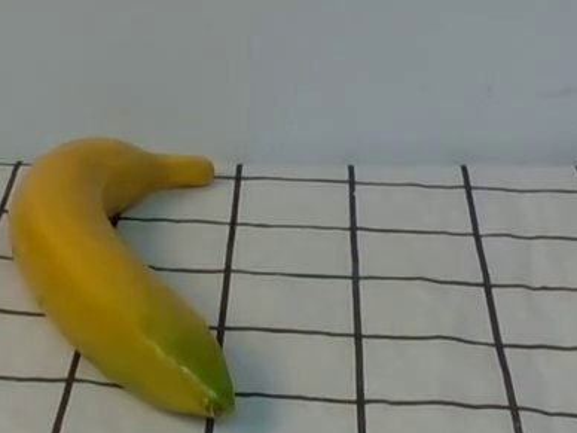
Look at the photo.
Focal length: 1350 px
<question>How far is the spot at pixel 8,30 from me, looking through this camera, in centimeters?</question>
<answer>The spot at pixel 8,30 sits about 57.4 centimeters away.</answer>
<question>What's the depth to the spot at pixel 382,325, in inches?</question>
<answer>It's about 19.4 inches away.</answer>
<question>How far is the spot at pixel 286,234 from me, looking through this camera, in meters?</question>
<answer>It's about 0.551 meters away.</answer>
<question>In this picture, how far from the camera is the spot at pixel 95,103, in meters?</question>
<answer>The camera is 0.593 meters from the spot at pixel 95,103.</answer>
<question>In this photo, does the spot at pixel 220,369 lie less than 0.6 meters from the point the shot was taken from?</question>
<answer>yes</answer>
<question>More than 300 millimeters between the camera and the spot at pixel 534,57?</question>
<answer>yes</answer>
